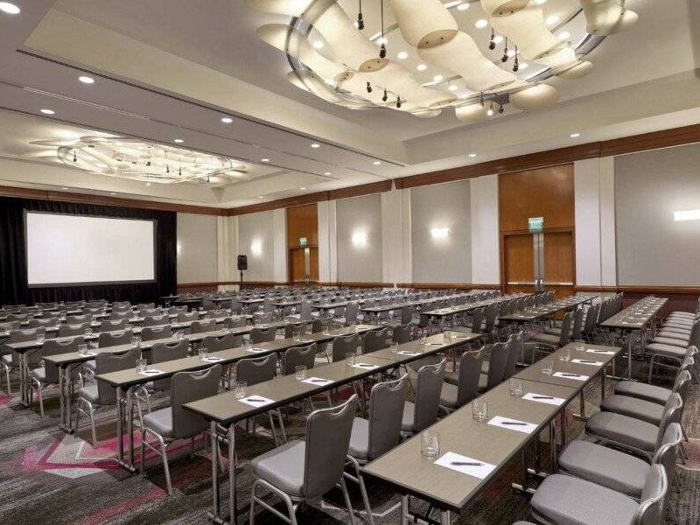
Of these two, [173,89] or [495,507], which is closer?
[495,507]

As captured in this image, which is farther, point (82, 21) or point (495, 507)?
point (82, 21)

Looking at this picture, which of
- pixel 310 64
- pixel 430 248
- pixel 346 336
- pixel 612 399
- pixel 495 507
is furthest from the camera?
pixel 430 248

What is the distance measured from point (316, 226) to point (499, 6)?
540 inches

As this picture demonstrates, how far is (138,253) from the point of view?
59.2 feet

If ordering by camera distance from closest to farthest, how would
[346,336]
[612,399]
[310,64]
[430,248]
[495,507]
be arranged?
1. [495,507]
2. [612,399]
3. [346,336]
4. [310,64]
5. [430,248]

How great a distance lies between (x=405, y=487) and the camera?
1.94 m

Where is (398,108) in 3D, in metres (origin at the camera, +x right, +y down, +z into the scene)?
(0.86, -2.76, 8.07)

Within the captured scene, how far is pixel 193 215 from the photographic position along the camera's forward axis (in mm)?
20258

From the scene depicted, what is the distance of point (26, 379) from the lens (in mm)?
5530

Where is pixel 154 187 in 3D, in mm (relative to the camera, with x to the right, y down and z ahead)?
(-7548, -2884, 17169)

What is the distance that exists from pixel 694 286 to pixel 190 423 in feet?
36.9

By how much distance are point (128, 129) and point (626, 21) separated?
850 centimetres

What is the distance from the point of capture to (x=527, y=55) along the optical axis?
5.86 meters

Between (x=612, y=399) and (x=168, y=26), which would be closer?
(x=612, y=399)

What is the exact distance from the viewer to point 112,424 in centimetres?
486

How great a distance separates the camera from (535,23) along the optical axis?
5102 millimetres

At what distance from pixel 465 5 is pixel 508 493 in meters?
6.01

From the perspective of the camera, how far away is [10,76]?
6135 mm

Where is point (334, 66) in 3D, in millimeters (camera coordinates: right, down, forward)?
(-229, -2888, 6610)

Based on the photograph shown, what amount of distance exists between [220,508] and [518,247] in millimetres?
11687

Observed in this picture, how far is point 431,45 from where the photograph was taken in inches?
208

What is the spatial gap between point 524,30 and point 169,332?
19.6 ft
